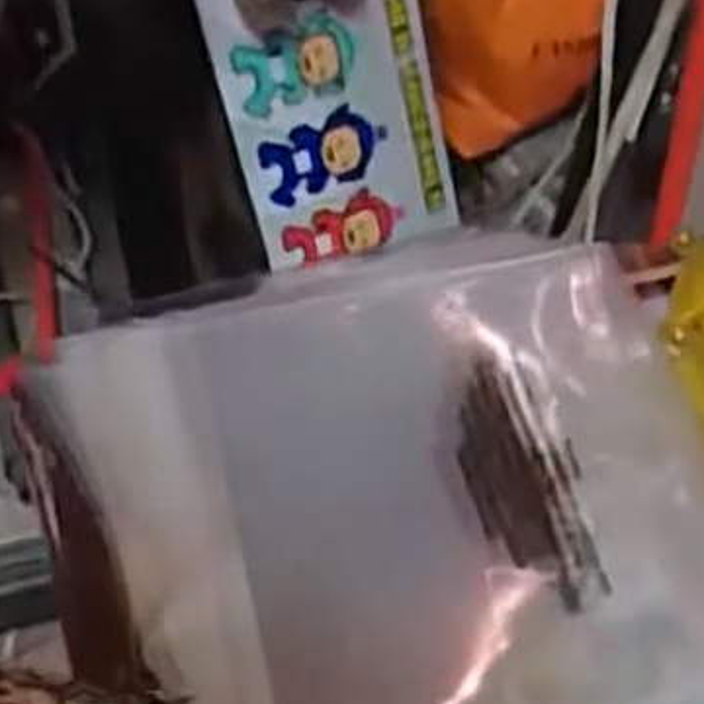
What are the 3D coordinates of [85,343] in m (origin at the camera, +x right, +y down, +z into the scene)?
(-0.101, -0.002, 0.517)

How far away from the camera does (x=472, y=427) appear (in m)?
0.505

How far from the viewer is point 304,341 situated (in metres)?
0.527

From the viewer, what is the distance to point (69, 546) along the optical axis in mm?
489

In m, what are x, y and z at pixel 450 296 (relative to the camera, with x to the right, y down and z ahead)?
(0.041, -0.022, 0.533)

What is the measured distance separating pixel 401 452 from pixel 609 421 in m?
0.084

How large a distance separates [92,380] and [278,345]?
7.2 cm

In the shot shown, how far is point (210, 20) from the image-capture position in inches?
41.92

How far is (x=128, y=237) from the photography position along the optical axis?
169.8 centimetres

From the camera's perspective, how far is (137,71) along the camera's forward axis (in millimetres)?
1442

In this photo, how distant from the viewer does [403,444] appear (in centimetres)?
50.7

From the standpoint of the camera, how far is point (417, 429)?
508 millimetres

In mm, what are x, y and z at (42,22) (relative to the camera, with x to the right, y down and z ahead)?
(-308, -329, 1394)

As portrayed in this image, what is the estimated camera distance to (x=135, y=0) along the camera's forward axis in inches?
52.19
